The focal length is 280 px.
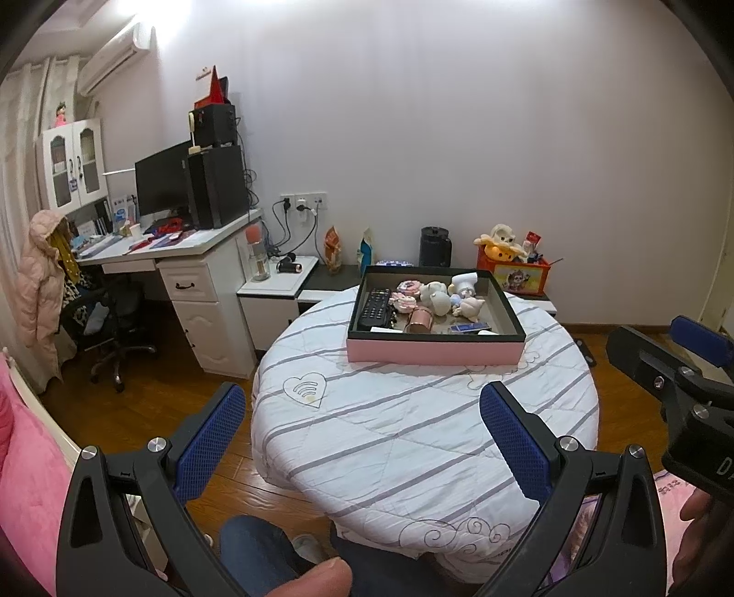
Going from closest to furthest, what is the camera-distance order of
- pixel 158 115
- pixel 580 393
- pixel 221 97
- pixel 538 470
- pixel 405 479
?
pixel 538 470 → pixel 405 479 → pixel 580 393 → pixel 221 97 → pixel 158 115

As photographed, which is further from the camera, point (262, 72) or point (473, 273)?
point (262, 72)

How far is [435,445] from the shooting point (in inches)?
11.91

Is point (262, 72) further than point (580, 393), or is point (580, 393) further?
point (262, 72)

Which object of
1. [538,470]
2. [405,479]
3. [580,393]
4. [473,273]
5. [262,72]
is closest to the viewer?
[538,470]

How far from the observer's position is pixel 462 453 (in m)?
0.286

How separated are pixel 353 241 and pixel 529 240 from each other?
3.002 feet

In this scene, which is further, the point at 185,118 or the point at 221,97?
the point at 185,118

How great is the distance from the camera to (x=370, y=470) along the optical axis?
0.919 feet

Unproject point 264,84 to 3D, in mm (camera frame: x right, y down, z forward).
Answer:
(-477, -1085, 1045)

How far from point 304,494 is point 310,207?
1317 mm

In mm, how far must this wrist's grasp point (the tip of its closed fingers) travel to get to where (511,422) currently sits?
73

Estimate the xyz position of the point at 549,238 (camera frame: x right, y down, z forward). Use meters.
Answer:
(1.008, -0.337, 1.234)

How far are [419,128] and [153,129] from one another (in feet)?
5.335

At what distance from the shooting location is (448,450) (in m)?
0.294

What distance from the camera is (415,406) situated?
0.359 metres

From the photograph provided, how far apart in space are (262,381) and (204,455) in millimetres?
366

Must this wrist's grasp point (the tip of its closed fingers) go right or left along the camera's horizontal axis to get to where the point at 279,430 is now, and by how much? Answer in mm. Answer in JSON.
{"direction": "left", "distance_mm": 104}

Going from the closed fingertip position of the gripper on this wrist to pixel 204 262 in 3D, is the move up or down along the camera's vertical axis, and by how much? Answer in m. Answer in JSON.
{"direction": "up", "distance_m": 0.190}

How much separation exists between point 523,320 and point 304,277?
3.329 ft

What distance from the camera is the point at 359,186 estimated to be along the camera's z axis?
128.5 centimetres

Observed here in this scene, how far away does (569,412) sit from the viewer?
306 mm

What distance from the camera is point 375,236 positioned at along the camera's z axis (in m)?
1.402

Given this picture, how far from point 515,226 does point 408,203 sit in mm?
569

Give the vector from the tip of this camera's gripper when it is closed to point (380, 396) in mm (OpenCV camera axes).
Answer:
(29, 96, 247)

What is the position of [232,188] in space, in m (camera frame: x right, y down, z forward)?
(-0.602, -0.536, 1.167)

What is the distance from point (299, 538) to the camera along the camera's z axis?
0.673 meters
